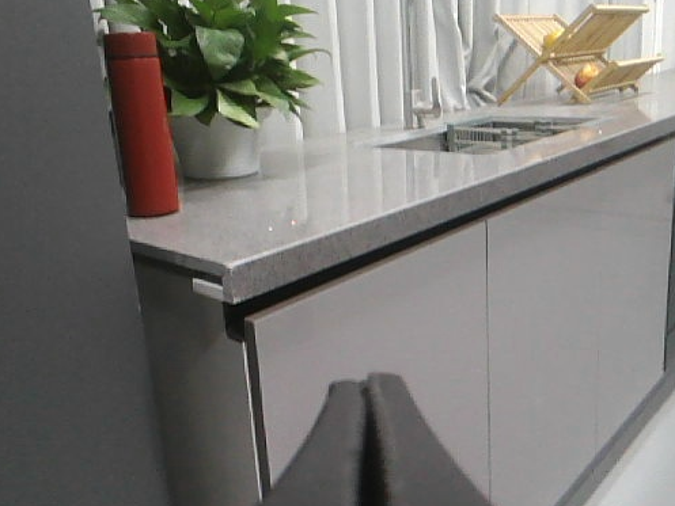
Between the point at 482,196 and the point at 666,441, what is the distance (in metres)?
1.161

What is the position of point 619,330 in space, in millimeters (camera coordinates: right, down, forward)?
(685, 188, 1595)

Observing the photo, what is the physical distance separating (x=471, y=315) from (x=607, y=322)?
2.056 feet

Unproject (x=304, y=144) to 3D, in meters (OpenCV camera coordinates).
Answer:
(-0.076, -0.254, 1.553)

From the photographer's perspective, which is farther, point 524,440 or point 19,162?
point 524,440

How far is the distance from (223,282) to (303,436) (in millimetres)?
234

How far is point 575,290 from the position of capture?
1.354m

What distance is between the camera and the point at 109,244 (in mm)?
637

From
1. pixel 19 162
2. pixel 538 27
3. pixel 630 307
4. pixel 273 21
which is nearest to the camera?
pixel 19 162

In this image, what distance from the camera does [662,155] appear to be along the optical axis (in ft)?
5.399

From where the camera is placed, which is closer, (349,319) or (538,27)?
(349,319)

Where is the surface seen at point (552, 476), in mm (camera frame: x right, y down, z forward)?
(450, 470, 1394)

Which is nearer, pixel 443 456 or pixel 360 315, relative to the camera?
pixel 443 456

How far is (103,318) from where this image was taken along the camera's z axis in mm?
636

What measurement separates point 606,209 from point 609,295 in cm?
21.3

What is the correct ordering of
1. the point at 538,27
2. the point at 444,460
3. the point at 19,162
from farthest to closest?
1. the point at 538,27
2. the point at 19,162
3. the point at 444,460

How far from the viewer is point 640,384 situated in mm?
1776

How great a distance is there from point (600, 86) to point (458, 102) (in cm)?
44.6

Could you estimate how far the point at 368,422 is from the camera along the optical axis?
0.096 meters

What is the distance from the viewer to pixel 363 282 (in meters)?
0.844

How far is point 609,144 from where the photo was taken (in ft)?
4.499

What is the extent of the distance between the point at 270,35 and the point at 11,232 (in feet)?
2.182

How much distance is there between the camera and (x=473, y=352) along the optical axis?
107.4cm
